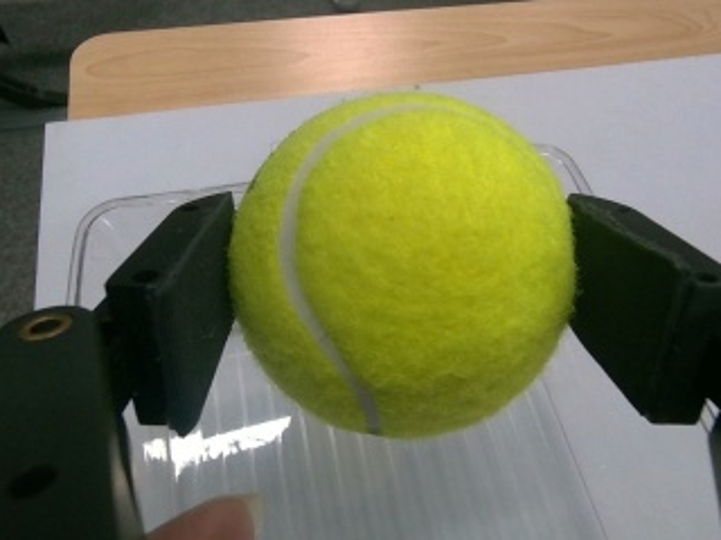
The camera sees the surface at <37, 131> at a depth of 114 centimetres.
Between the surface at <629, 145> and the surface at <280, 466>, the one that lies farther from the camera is the surface at <629, 145>.
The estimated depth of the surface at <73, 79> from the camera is 31 centimetres.
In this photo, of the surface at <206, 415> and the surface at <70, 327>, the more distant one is the surface at <206, 415>.
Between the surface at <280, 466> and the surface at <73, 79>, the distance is 27 centimetres.
